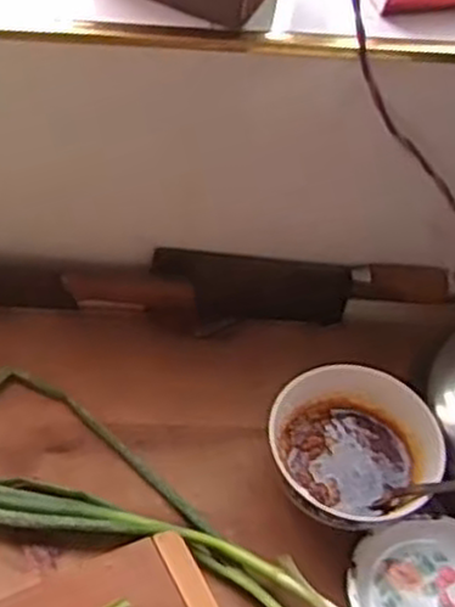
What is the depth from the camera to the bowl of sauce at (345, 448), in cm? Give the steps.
Edge pixels: (268, 447), (446, 447)
Real size parallel to the image plane ≈ 14.7 cm
Apparent size = 446 - 268 = 178 px
Focal length ≈ 860 px
Distance = focal length · real size / apparent size = 860 · 14.7 / 178 = 71.0 cm
